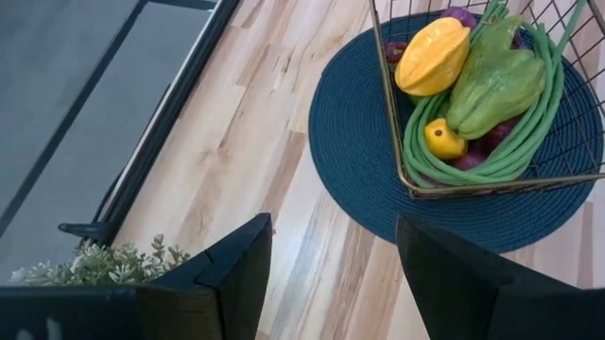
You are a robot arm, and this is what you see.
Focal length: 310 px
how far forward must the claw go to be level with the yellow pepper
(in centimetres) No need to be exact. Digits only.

27

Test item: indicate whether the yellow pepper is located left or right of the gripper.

right

